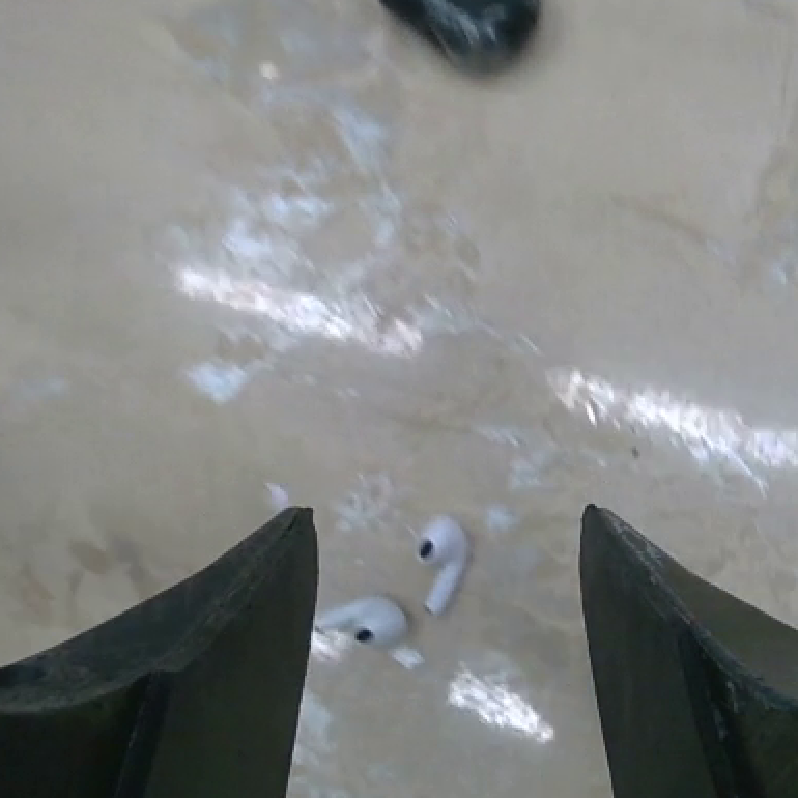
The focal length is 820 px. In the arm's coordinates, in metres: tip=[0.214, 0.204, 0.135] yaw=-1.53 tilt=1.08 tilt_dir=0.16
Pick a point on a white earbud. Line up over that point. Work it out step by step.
White earbud: pixel (444, 546)
Where the gripper would land: (525, 553)
Gap right in the picture ≈ -0.024 m
Gap up in the picture ≈ 0.002 m
Picture right, in the arm's axes = (cos(yaw), sin(yaw)) = (cos(-1.53), sin(-1.53)) = (0.041, -0.999)
Picture up, in the arm's axes = (-sin(yaw), cos(yaw)) = (0.999, 0.041)
Move = gap right × picture right + gap up × picture up = -0.024 × (0.041, -0.999) + 0.002 × (0.999, 0.041) = (0.001, 0.024) m
New position = tip + move = (0.214, 0.204) + (0.001, 0.024) = (0.215, 0.228) m
Distance to move = √(0.001² + 0.024²) = 0.024 m
Lined up before the move (within 0.02 m)? 0.024 ≥ 0.02, so no
